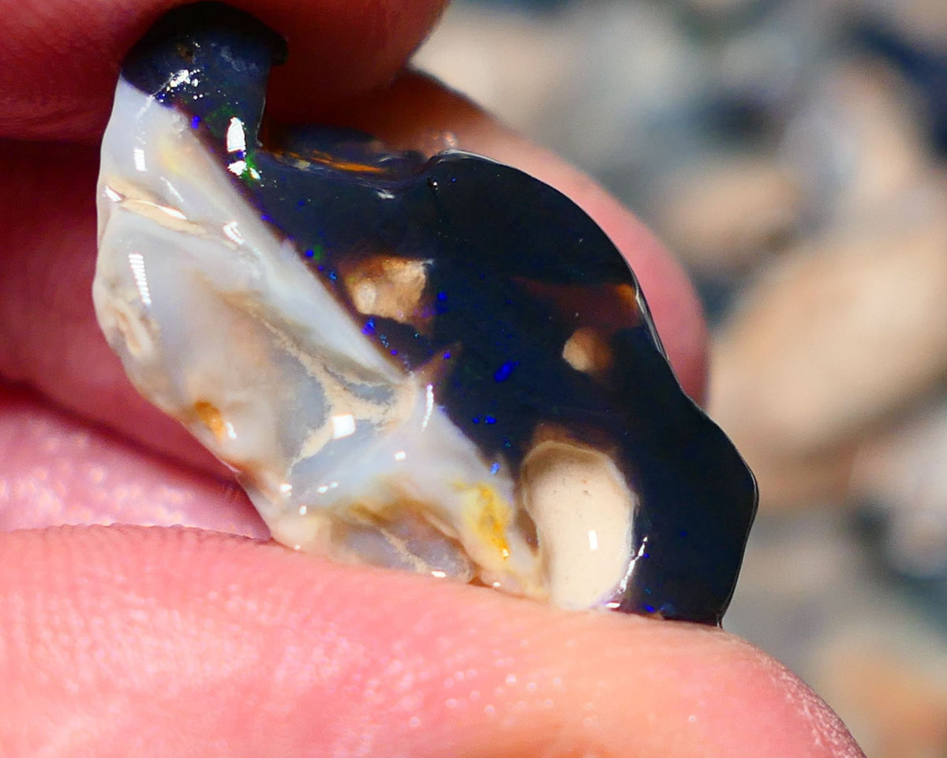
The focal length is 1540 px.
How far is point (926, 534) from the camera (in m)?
0.091
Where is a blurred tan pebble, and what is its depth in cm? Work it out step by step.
Location: (731, 212)
Endpoints: (663, 234), (801, 189)
Size in pixels = sqrt((801 - 663)^2 + (234 - 189)^2) = 145 px
Real size ≈ 1.0 cm
Depth = focal length * real size / size in pixels = 1540 * 1.0 / 145 = 10.6 cm
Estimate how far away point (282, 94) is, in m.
0.041
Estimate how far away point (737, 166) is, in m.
0.109
